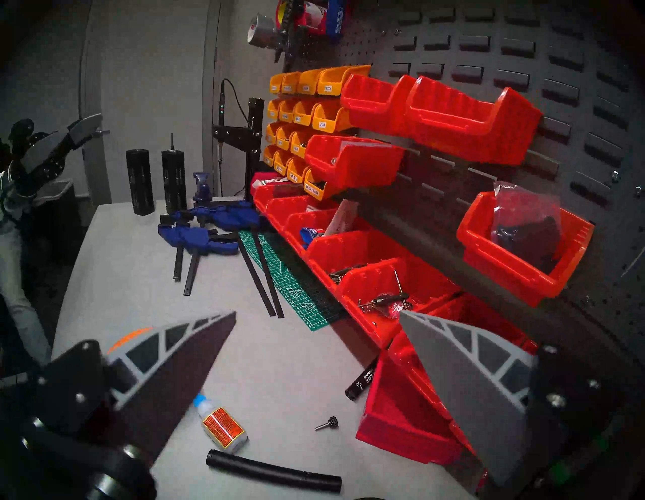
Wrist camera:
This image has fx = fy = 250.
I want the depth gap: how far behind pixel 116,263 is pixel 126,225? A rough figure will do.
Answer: 146 millimetres
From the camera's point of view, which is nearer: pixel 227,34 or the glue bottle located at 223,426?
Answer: the glue bottle located at 223,426
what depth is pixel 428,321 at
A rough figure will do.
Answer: 90 millimetres
